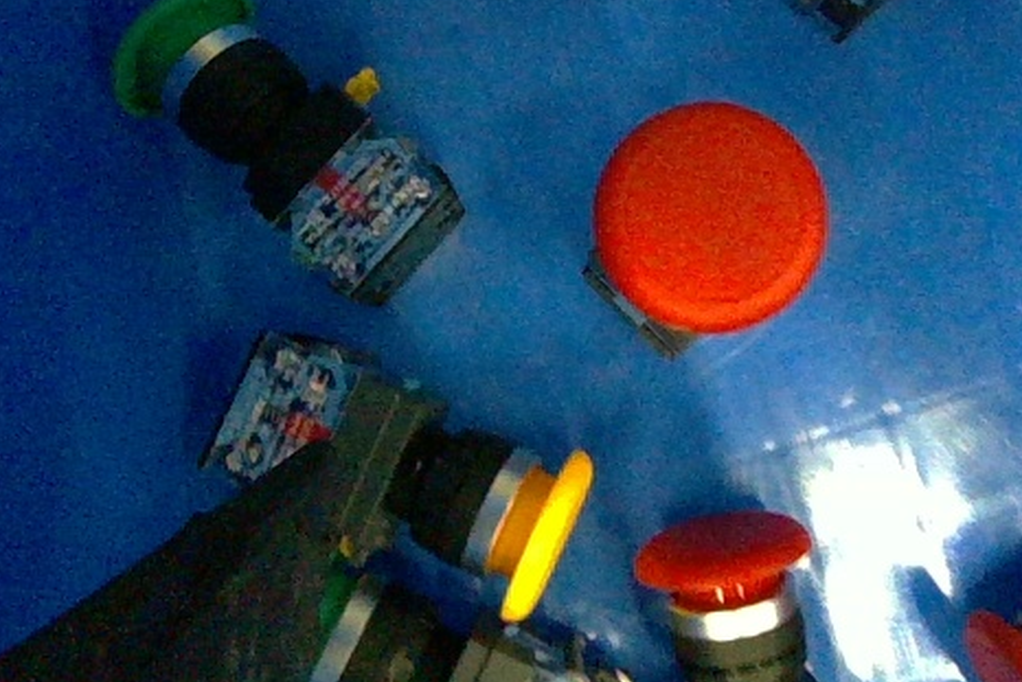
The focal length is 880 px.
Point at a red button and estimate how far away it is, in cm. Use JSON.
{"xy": [718, 560], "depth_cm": 17.2}
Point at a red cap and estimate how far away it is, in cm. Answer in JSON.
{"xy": [709, 202], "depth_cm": 13.8}
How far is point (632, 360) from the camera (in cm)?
20.6
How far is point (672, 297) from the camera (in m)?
0.136
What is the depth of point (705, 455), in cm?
20.3
